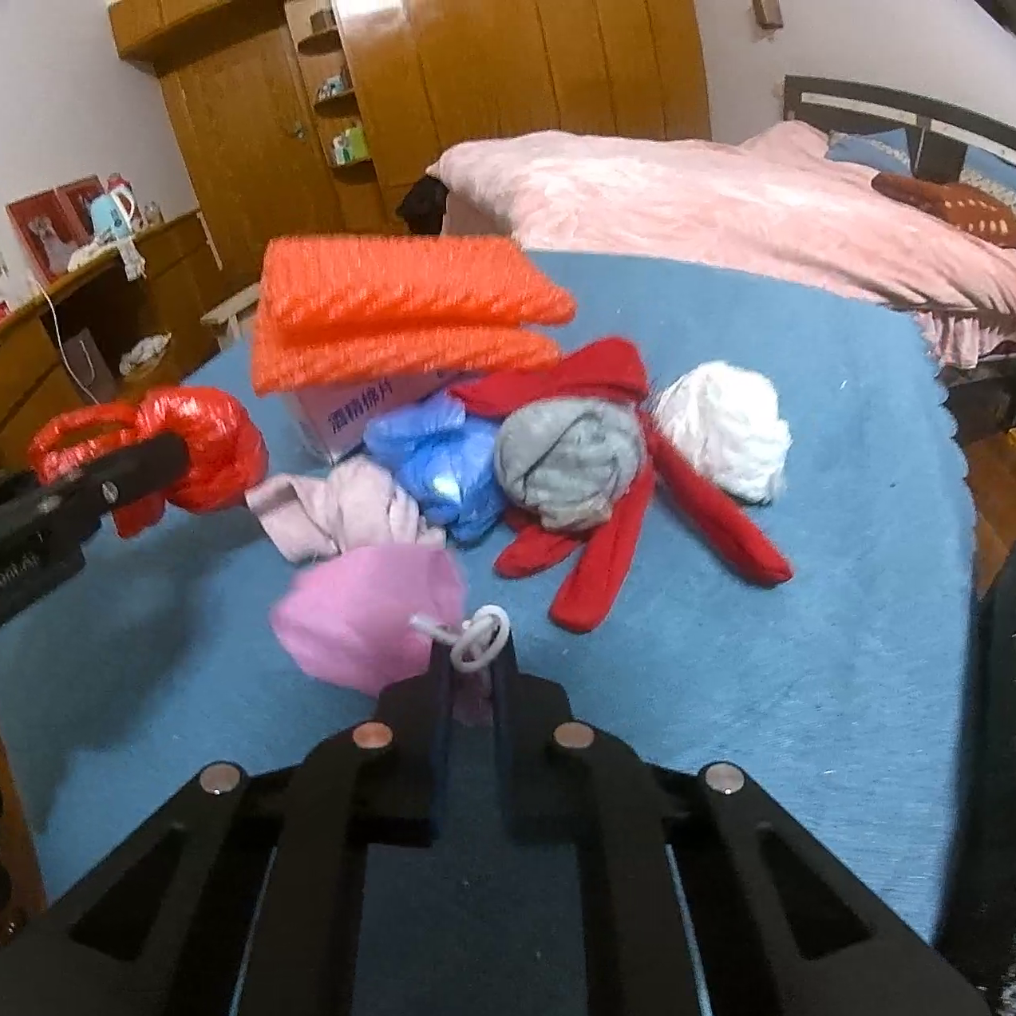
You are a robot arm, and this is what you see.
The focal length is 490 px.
Panning which way, right or left, would be sensible if you want the pale pink sock at <333, 504> centred in the shot?

left

Which arrow key, left or right, moves a cursor on this image from the pale pink sock at <333, 504> toward the white wad?

right

Should a person facing the camera turn right to look at the white wad?

no

